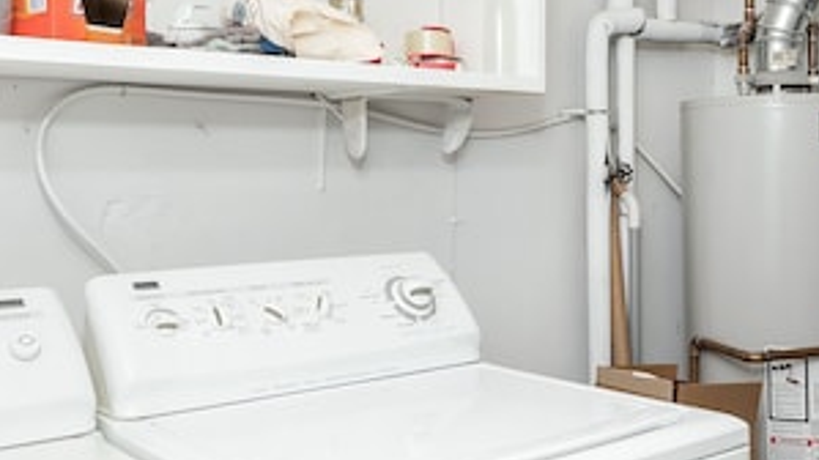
(1) How wide should I open the fingers to get around the white pvc pipe near [601, 173], in meters?
Solution: 0.04 meters
(2) distance from camera to the white pvc pipe near [601, 173], in meters?
Solution: 2.44 meters
(3) Measure how far the white pvc pipe near [601, 173] and the washing machine lid near [417, 453] are from each other. Give it in meters.
Solution: 1.16 meters
